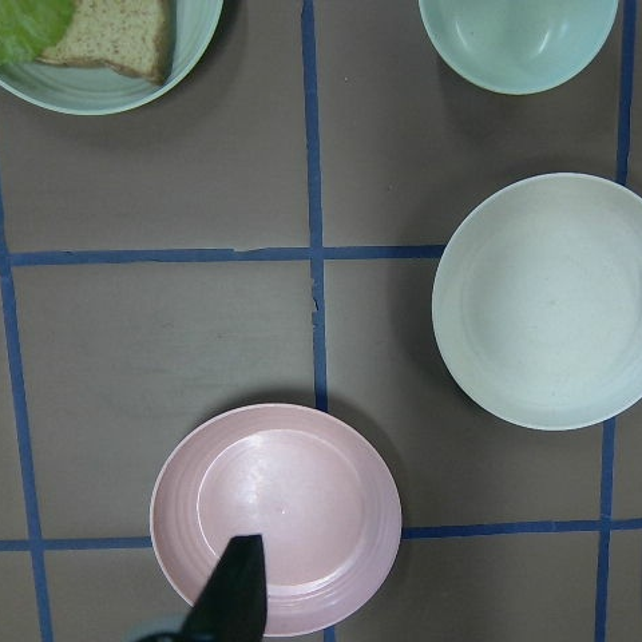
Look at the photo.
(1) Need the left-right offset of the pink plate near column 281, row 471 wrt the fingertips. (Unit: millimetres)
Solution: left by 115 millimetres
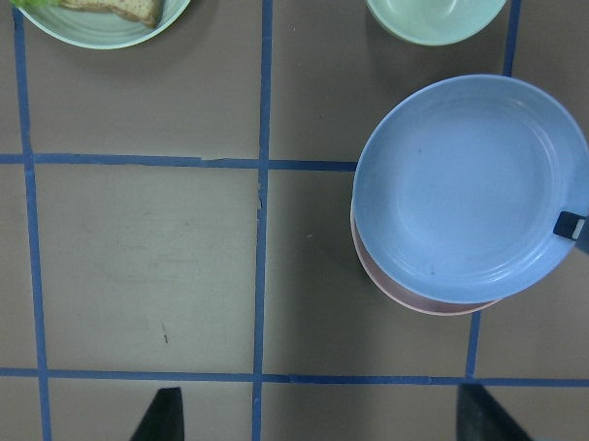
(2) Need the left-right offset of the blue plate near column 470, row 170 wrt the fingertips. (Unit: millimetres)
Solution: right by 162 millimetres
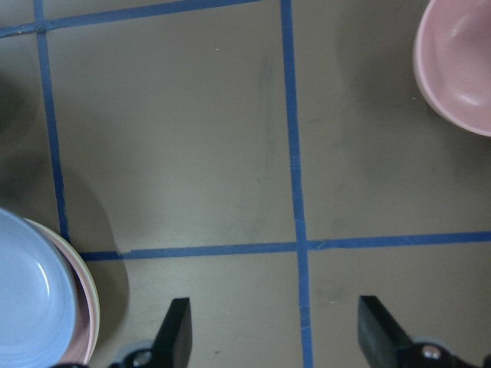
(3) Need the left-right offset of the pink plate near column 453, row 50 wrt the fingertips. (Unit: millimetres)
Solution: right by 166 millimetres
